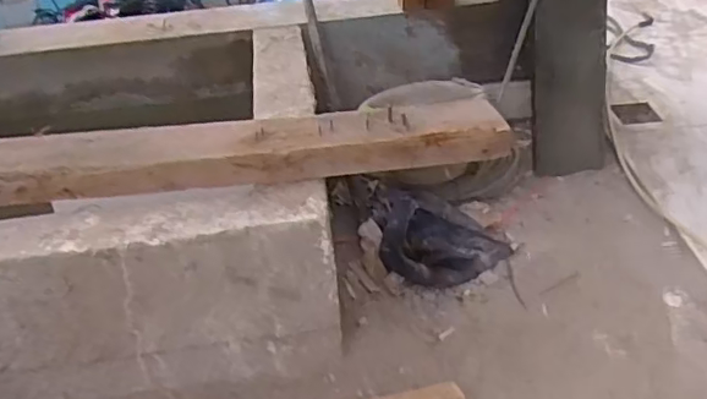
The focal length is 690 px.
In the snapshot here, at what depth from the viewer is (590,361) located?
1.079m

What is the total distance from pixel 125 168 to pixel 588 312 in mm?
781

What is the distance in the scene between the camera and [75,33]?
1.469 m

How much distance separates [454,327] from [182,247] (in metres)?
0.470

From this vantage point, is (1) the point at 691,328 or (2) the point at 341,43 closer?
(1) the point at 691,328

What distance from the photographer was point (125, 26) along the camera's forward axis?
150.5 centimetres

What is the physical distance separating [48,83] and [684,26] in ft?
5.872

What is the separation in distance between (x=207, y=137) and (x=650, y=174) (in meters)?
0.965

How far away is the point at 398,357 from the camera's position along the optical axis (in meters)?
1.093

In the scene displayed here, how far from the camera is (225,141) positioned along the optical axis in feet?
3.298

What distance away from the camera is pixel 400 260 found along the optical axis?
1.200m

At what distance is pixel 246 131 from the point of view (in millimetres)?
1022

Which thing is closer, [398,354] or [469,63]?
[398,354]

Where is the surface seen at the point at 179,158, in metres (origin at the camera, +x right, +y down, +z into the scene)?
(-0.247, -0.058, 0.980)

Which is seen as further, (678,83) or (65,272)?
(678,83)

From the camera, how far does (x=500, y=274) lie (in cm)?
124.5

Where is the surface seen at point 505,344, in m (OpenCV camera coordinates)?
(0.244, 0.232, 1.106)

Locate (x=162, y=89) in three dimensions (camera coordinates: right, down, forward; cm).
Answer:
(-42.6, -24.3, 153.5)

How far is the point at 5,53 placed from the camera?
1471mm

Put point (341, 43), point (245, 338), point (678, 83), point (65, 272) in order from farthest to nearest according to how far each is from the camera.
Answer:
1. point (678, 83)
2. point (341, 43)
3. point (245, 338)
4. point (65, 272)

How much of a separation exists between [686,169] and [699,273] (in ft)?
1.126

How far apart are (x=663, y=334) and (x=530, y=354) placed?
22.7cm

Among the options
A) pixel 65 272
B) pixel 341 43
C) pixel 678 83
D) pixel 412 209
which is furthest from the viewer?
pixel 678 83
